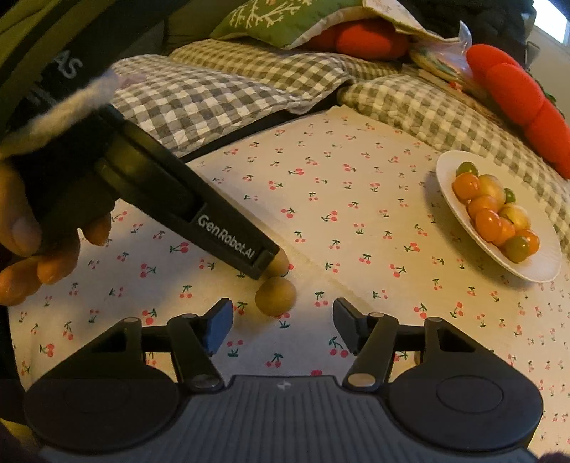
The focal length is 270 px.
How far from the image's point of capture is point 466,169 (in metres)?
0.261

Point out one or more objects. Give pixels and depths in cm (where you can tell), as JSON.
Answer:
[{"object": "yellow fruit", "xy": [275, 295], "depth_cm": 18.0}, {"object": "white plate", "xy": [541, 271]}]

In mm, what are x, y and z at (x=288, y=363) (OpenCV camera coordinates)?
(4, 83, 169)

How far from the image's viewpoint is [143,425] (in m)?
0.038

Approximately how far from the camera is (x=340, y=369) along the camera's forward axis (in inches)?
6.58

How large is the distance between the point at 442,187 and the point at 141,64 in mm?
640

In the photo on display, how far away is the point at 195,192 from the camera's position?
0.265 feet

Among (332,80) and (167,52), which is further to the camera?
(167,52)

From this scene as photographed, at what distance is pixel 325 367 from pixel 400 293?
9.2cm

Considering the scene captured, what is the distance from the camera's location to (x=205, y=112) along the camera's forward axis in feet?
0.979

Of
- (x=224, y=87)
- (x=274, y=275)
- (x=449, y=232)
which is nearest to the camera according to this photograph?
(x=274, y=275)

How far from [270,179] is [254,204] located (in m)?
0.046

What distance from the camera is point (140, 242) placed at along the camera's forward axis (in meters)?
0.224

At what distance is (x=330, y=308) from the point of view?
19.7 cm

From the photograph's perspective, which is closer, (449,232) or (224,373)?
(224,373)

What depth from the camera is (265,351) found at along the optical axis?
0.173 metres

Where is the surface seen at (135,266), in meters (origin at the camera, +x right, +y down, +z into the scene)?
(-0.129, 0.022, 0.206)

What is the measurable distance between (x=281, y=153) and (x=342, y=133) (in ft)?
0.356
